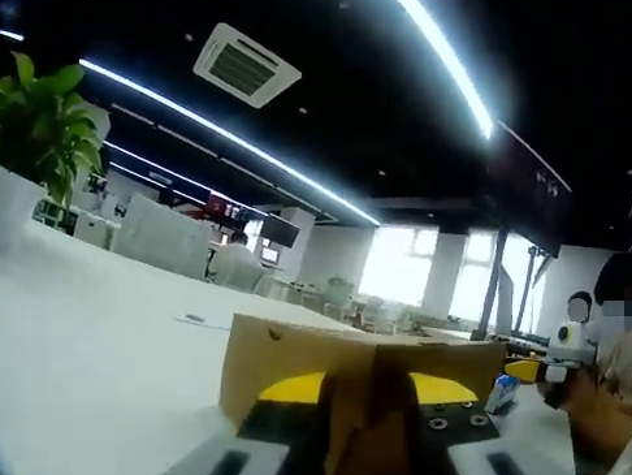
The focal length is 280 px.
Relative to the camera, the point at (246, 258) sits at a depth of 280 centimetres.
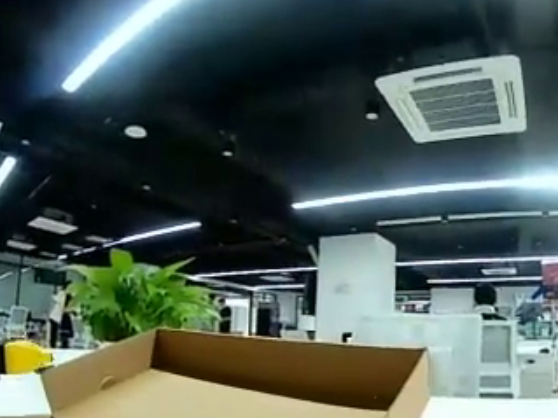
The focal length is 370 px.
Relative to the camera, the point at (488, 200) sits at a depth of 399 centimetres.
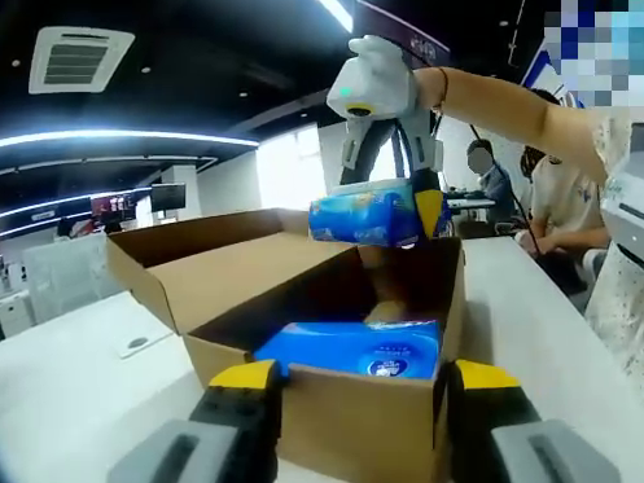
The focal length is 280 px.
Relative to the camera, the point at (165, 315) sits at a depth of 15 centimetres.
